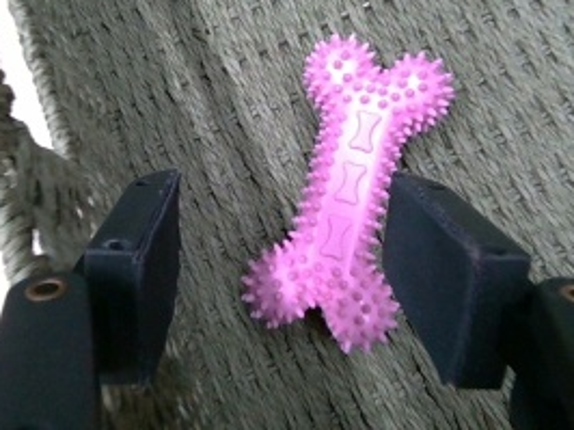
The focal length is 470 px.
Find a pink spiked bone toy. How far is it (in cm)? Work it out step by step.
Location: (378, 104)
Edges: (318, 305), (387, 71)
Apparent size = √((387 − 318)² + (305 − 71)²) = 244 px
Physical size ≈ 9.1 cm
Distance from the camera = focal length × physical size / apparent size = 470 × 9.1 / 244 = 17.5 cm
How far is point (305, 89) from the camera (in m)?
0.210
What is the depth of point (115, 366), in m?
0.074
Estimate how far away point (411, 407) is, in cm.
18.5
